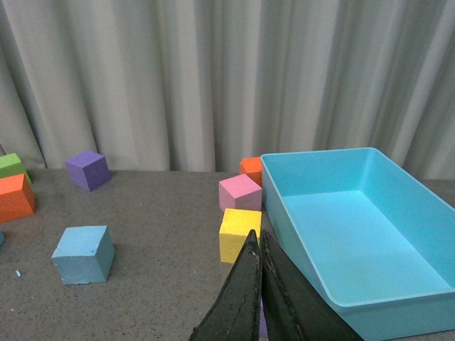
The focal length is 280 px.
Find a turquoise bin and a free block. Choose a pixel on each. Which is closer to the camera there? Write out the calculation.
Turquoise bin: at (368, 234), depth ≈ 49.9 cm
Free block: at (82, 256), depth ≈ 38.1 cm
Depths: 38.1 < 49.9
Closer: free block
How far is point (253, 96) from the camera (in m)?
0.61
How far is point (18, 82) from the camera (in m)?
0.61
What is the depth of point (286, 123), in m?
0.69
